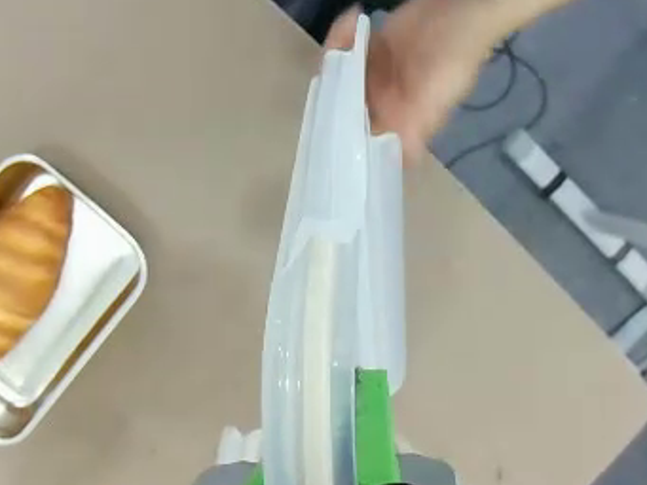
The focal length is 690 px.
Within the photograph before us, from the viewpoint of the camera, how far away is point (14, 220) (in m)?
0.454

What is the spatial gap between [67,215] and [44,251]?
0.032 m

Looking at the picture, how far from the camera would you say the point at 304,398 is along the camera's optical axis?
11.0 cm

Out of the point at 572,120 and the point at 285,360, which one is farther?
the point at 572,120

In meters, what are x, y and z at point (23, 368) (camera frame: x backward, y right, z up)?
(-0.486, -0.229, -0.094)

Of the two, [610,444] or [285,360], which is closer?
[285,360]

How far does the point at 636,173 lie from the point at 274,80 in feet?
3.975

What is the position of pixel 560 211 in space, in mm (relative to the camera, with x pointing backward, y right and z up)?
(-1454, 520, 72)

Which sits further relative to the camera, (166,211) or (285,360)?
(166,211)

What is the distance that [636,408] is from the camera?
0.508 meters

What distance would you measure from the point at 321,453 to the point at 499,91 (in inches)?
55.65

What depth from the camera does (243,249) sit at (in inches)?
19.23

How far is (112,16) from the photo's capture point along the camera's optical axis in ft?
1.556

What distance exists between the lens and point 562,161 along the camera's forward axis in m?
1.436

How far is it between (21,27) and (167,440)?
33.3cm

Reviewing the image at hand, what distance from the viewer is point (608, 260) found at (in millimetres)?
1462

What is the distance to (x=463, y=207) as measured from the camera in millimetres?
491
